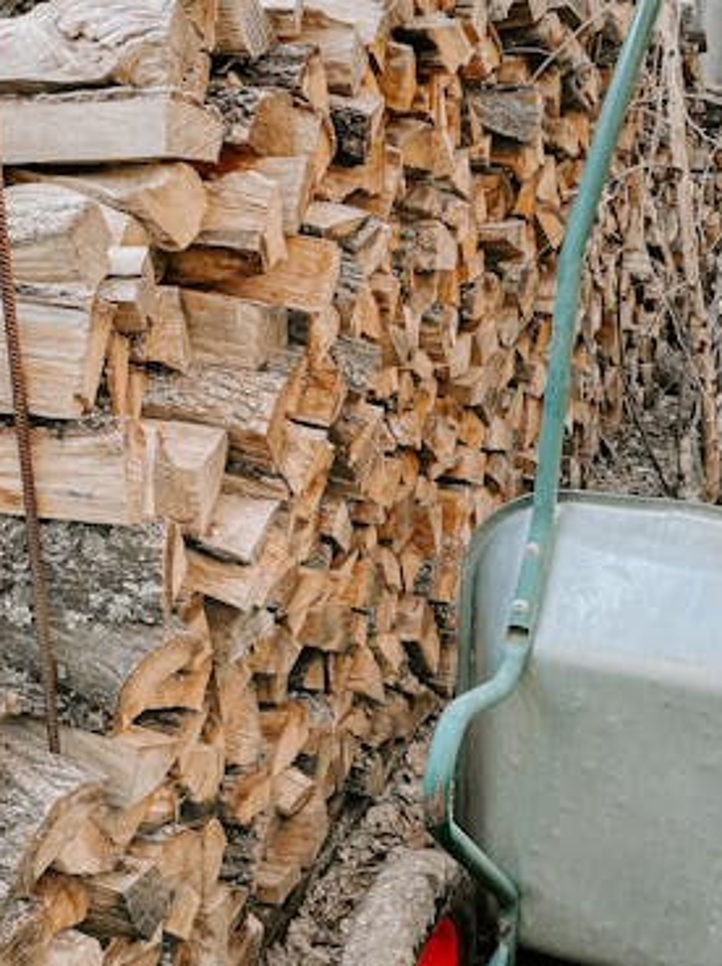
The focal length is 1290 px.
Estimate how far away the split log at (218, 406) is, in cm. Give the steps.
Endpoints: (143, 403), (296, 403)
Physical span: about 23.7 cm
Apparent span = 296 - 143 = 153 px
Distance = focal length * physical span / apparent span = 1290 * 23.7 / 153 = 199.8 cm
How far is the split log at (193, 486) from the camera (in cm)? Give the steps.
Endpoints: (184, 422), (195, 538)
Physical span: about 16.8 cm
Apparent span = sqrt((195 - 184)^2 + (538 - 422)^2) = 117 px
Distance = focal length * physical span / apparent span = 1290 * 16.8 / 117 = 185.2 cm
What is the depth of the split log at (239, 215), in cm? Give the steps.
Endpoints: (262, 173), (262, 269)
Physical span: about 15.0 cm
Apparent span = 269 - 173 = 96 px
Distance = focal length * physical span / apparent span = 1290 * 15.0 / 96 = 201.6 cm
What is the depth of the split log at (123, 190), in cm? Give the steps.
Endpoints: (15, 181), (205, 181)
Physical span: about 27.1 cm
Apparent span = 205 - 15 = 190 px
Distance = focal length * physical span / apparent span = 1290 * 27.1 / 190 = 184.0 cm
